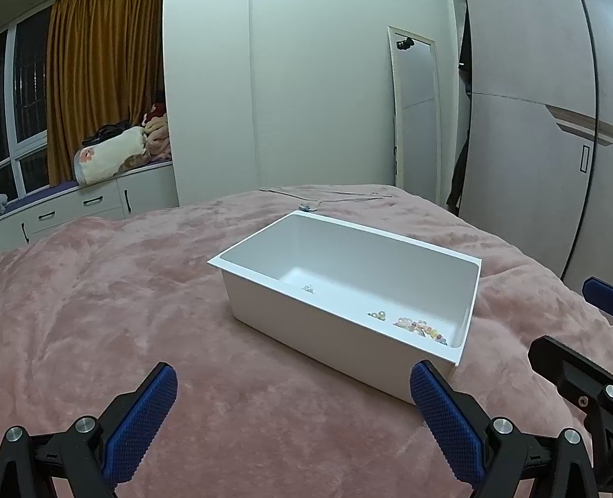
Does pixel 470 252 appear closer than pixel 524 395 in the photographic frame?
No

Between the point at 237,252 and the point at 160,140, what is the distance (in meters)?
1.405

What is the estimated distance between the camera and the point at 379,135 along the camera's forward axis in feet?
5.098

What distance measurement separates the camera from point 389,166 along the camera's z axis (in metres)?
1.661

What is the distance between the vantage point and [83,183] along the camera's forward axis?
125.2 cm

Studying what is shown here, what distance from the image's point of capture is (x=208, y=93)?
1105 mm

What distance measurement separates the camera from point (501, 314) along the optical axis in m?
0.350

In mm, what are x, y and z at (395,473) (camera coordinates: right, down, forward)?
(83, 192, 190)

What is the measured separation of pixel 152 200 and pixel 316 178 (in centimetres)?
92.4

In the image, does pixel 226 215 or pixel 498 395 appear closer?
pixel 498 395

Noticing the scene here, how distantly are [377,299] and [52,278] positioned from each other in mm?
581

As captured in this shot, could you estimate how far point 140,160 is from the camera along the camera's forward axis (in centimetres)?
137.3

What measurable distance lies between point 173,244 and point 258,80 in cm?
100.7

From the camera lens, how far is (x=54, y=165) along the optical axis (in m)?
1.488

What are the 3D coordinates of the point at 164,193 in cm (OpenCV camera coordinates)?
(-79.1, -32.9, 147.9)

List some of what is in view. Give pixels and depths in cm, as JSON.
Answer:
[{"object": "pink bed cover", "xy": [99, 317], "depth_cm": 33.6}]

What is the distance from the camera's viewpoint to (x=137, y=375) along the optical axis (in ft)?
0.892

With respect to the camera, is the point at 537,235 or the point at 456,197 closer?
the point at 537,235
